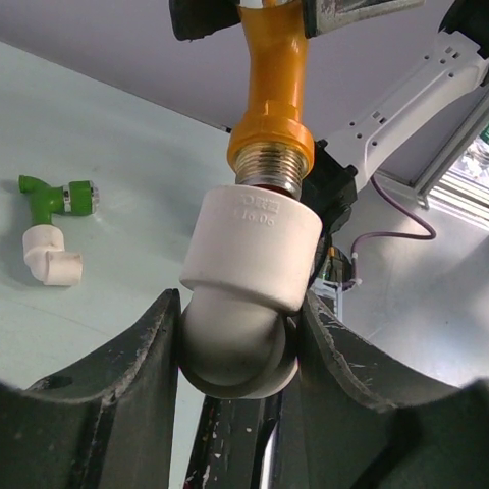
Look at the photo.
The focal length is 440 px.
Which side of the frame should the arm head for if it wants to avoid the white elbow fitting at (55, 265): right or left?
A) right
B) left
A) right
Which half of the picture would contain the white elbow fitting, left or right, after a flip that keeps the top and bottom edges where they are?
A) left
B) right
B) right
